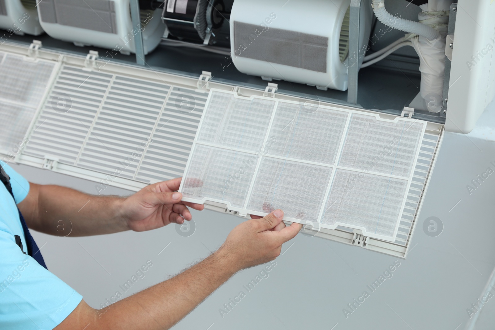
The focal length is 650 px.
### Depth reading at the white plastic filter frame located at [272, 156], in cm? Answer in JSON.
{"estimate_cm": 112.6}

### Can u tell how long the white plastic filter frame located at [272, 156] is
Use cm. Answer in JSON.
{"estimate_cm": 38.0}

